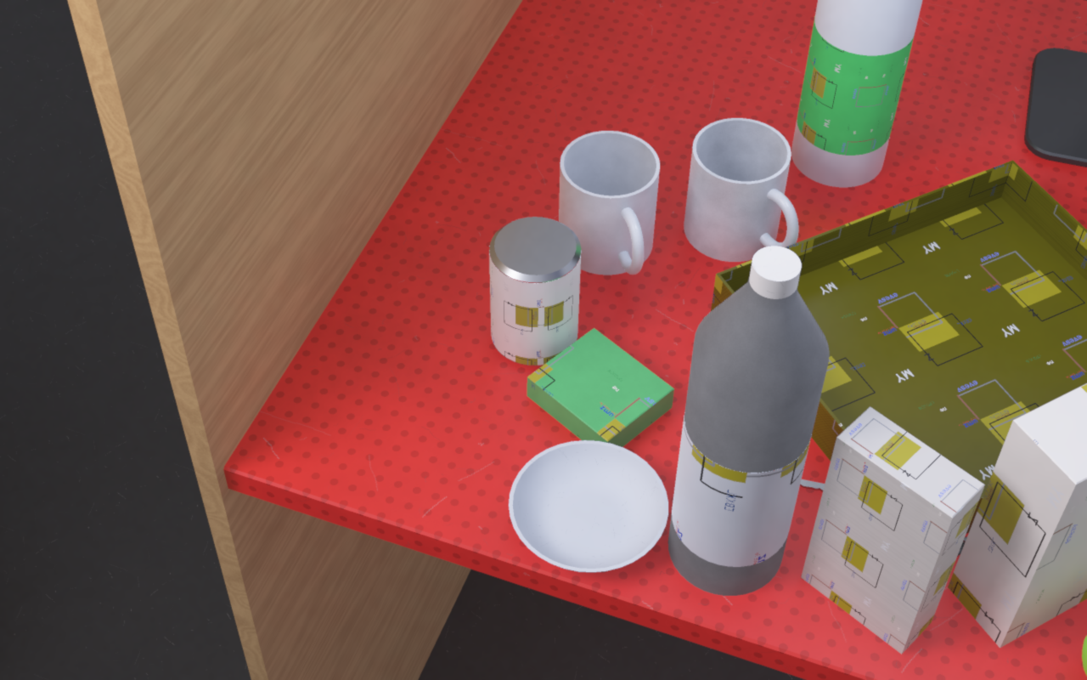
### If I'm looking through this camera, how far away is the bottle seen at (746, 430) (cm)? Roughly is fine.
99 cm

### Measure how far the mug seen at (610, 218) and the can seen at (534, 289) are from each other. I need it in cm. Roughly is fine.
13 cm

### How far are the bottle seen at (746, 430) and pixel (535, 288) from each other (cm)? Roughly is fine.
28 cm

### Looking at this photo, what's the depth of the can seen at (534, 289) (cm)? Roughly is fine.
121 cm

